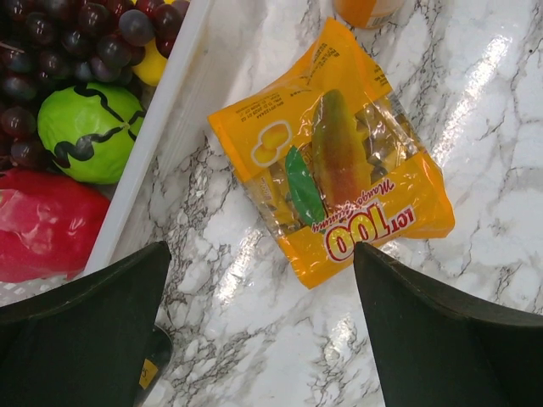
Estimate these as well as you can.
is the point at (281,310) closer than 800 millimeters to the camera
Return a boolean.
true
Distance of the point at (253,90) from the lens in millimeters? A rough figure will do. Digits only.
304
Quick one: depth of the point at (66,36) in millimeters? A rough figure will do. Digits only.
214
